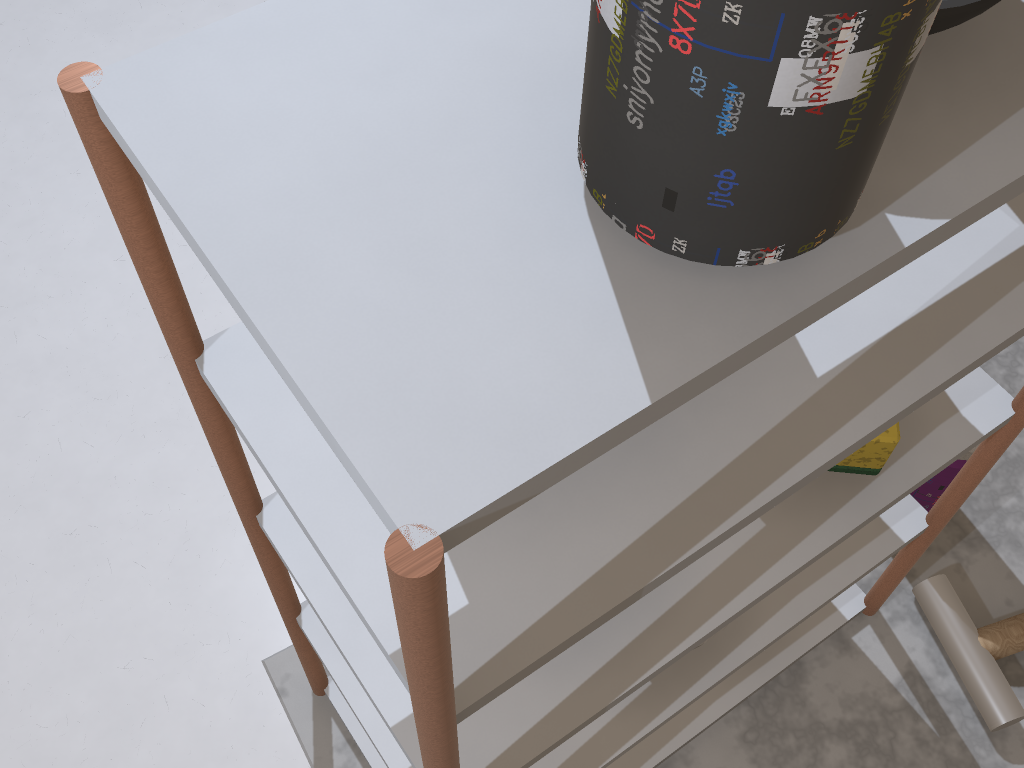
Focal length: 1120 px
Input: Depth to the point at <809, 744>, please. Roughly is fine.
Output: roughly 78 cm
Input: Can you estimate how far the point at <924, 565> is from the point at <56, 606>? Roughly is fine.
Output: roughly 119 cm
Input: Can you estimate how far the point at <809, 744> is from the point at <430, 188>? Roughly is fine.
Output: roughly 61 cm
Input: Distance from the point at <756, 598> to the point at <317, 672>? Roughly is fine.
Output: roughly 34 cm
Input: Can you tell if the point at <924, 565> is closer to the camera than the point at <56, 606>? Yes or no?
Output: yes
